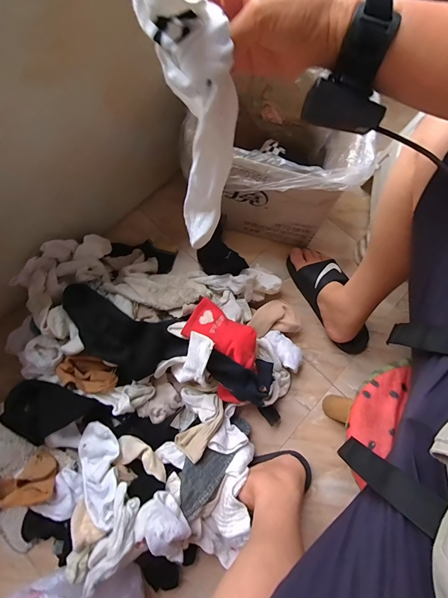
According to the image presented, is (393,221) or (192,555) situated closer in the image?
(393,221)

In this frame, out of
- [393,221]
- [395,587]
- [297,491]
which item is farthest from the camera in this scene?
[297,491]

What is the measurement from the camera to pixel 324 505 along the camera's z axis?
58.0 cm

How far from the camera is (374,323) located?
678 millimetres

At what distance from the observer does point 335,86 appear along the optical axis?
28.0cm

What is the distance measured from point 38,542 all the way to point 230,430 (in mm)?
384

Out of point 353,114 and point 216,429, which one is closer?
point 353,114

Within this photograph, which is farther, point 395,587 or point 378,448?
point 378,448

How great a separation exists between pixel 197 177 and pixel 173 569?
60.4cm

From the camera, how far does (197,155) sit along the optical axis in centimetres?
30.9

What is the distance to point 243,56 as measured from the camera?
296 mm

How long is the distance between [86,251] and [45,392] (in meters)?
0.280

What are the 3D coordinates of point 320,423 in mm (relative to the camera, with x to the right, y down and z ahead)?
(191, 248, 621)

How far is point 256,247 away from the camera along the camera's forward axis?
732 mm

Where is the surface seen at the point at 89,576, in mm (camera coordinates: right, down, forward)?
(-185, 382, 430)

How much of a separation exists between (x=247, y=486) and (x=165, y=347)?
270 millimetres

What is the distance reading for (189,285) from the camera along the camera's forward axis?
613 millimetres

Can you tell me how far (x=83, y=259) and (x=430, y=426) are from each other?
2.050 ft

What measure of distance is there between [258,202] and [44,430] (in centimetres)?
55.2

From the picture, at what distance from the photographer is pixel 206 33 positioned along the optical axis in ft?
0.767

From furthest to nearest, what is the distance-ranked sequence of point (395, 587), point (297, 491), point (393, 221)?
point (297, 491) → point (393, 221) → point (395, 587)

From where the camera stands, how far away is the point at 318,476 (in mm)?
594

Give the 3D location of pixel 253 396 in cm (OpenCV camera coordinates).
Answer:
(5.1, 16.9, 54.1)
